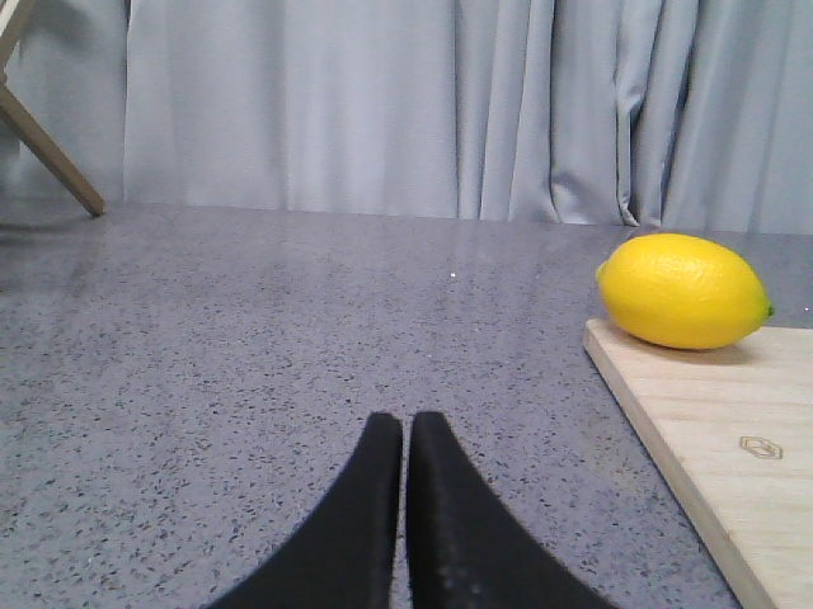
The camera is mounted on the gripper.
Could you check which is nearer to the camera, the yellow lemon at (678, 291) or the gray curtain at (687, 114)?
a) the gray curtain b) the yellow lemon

b)

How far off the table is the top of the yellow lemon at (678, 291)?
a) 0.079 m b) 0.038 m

a)

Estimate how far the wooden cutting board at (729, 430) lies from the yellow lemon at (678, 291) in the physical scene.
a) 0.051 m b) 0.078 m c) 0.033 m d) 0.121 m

b)

